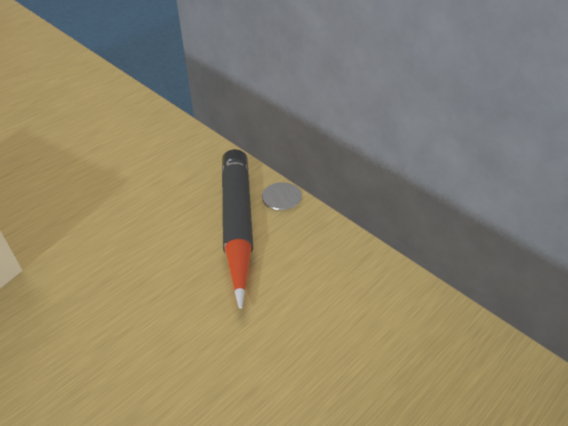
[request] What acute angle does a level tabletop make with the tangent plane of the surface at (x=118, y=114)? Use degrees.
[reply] 0
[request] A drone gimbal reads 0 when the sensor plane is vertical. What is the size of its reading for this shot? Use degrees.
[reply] 45
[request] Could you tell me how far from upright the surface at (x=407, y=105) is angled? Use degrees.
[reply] 0
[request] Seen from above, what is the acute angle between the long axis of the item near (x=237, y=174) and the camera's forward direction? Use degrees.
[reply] 5
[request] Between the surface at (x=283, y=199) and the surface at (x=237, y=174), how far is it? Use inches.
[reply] 1.1
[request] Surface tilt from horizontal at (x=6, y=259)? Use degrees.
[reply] 90
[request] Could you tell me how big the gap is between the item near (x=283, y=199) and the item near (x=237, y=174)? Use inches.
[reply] 0.3
